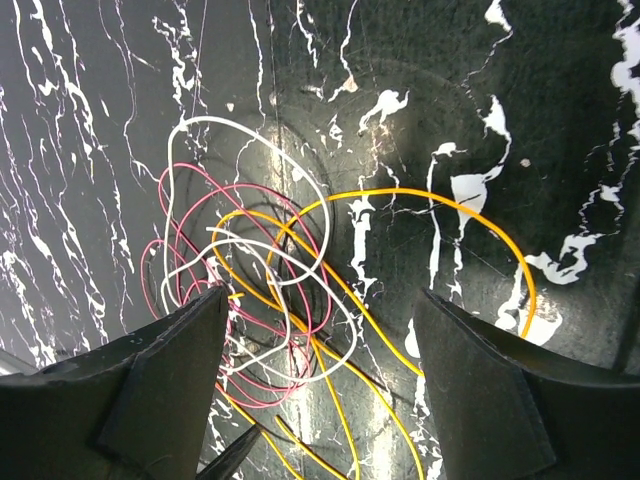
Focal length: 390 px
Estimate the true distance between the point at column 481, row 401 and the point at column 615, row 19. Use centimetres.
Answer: 11.8 centimetres.
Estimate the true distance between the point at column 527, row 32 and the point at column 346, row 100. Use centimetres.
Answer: 6.9 centimetres.
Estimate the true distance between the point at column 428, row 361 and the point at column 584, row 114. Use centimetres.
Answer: 9.5 centimetres.
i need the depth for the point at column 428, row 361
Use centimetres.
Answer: 12.7 centimetres.
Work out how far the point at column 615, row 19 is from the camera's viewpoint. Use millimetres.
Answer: 116 millimetres.
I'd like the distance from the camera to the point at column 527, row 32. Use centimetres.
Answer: 12.7 centimetres.
